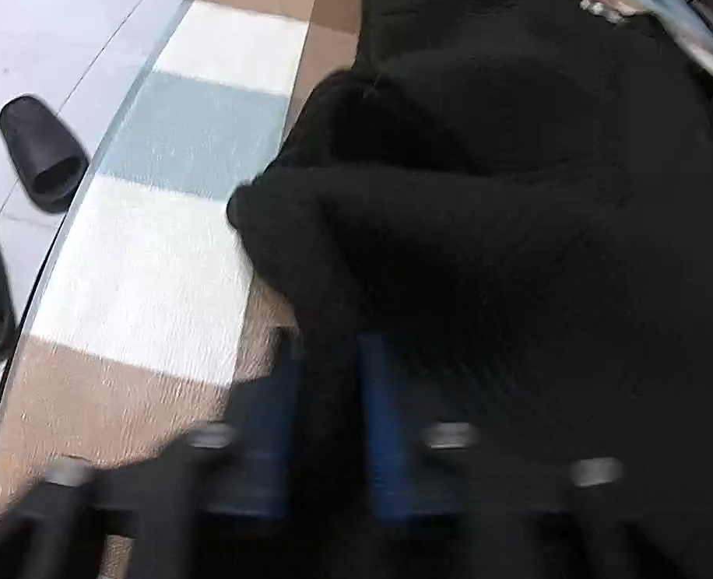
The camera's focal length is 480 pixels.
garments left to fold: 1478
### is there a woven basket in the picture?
no, there's no woven basket in view.

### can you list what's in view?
there's a dark piece of fabric, a checkered surface in white, brown and blue-grey, dark slippers on a pale tiled floor, and the gripper's jaws.

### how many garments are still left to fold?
there are 1478 garments left to fold.

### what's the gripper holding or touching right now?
looks like black fabric

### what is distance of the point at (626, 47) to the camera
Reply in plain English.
Seen from the camera, the point at (626, 47) lies at a depth of 0.323 m.

